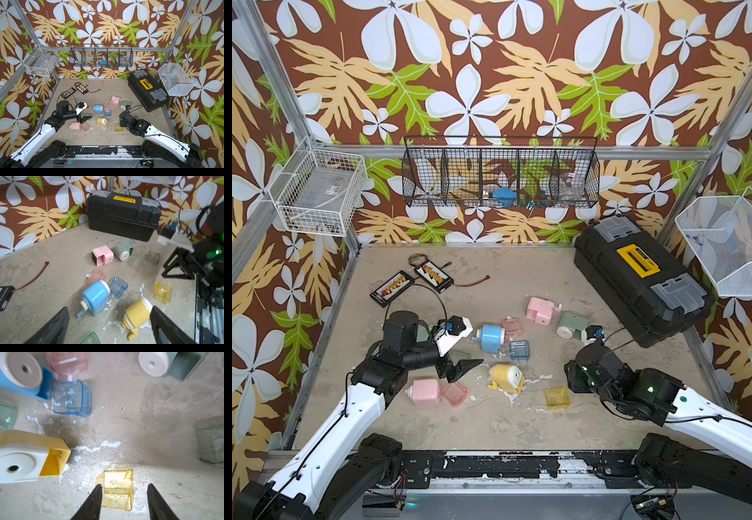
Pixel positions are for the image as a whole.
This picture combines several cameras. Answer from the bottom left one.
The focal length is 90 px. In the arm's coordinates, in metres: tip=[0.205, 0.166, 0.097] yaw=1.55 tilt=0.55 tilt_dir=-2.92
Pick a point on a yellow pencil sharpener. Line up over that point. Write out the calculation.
Yellow pencil sharpener: pixel (26, 445)
Where the gripper would land: (130, 468)
Gap right in the picture ≈ -0.129 m
Gap up in the picture ≈ 0.039 m
Picture right, in the arm's axes = (cos(yaw), sin(yaw)) = (cos(1.55), sin(1.55)) = (0.021, 1.000)
Picture up, in the arm's axes = (-sin(yaw), cos(yaw)) = (-1.000, 0.021)
Move = gap right * picture right + gap up * picture up = -0.129 * (0.021, 1.000) + 0.039 * (-1.000, 0.021) = (-0.042, -0.128) m
Target = tip + move = (0.205, 0.166) + (-0.042, -0.128) = (0.163, 0.038) m
Length of the move = sqrt((-0.042)^2 + (-0.128)^2) = 0.135 m
Lined up already (within 0.02 m)? 0.135 >= 0.02, so no
